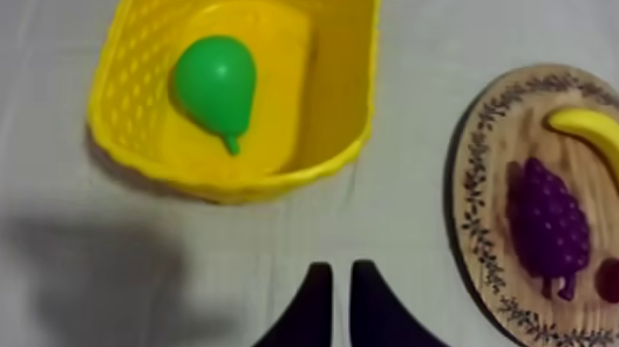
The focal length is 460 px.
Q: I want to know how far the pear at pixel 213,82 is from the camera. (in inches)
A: 13.6 in.
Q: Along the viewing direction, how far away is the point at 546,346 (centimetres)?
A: 37.3 cm.
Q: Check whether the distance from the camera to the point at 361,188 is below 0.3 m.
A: No.
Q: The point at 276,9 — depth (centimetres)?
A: 42.9 cm.
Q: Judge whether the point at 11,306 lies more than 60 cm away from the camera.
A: No.
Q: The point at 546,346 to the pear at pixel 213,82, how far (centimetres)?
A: 38.8 cm.
